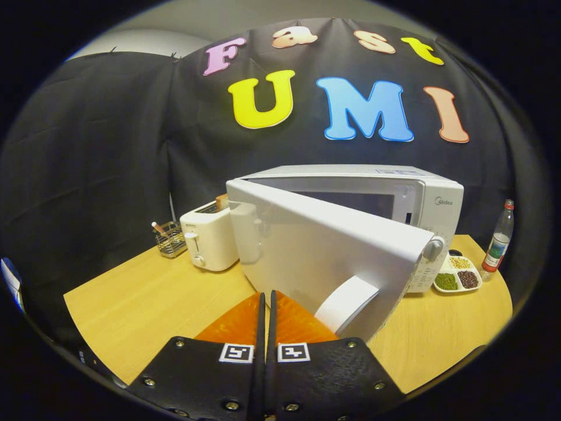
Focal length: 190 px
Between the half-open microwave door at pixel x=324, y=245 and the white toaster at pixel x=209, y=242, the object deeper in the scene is the white toaster.
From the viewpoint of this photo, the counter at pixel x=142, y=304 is 0.30 meters away.
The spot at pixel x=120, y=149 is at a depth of 0.62 meters.
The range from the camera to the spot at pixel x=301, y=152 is 0.67 meters.
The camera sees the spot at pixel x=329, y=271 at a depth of 0.14 meters.
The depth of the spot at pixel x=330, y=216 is 0.13 meters.
